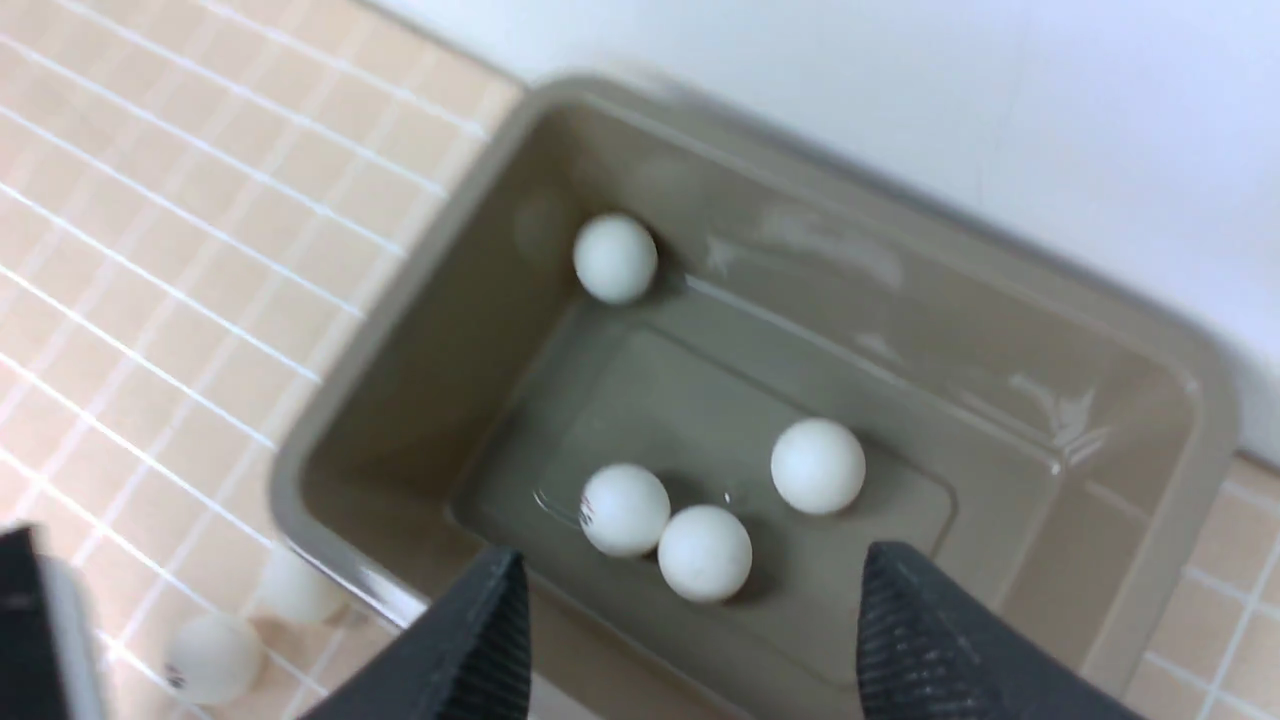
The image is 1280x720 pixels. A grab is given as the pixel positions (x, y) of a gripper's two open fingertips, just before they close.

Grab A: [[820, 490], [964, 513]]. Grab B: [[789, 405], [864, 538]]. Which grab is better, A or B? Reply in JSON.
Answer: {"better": "B", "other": "finger_hits_object"}

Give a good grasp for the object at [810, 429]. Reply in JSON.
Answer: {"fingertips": [[750, 470], [889, 477]]}

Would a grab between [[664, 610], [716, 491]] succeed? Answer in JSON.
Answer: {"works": true}

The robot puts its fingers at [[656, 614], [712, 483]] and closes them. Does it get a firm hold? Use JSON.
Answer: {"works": true}

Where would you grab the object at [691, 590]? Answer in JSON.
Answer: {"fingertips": [[640, 595], [700, 481]]}

